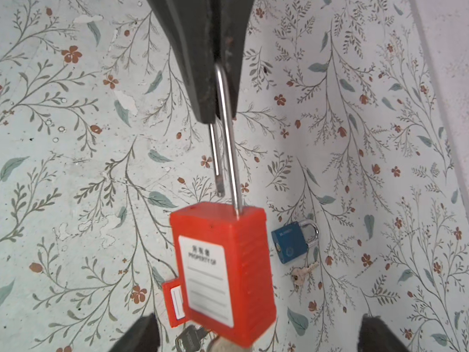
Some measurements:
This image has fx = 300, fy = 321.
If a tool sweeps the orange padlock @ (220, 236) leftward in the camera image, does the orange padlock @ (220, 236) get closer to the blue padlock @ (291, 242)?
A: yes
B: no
B
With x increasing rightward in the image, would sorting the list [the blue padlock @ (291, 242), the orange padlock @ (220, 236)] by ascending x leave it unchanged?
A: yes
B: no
B
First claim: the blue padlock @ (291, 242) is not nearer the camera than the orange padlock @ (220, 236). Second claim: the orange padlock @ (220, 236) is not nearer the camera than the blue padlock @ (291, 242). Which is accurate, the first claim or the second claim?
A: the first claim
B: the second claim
A
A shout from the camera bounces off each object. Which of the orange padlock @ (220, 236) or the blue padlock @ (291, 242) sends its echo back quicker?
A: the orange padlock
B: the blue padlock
A
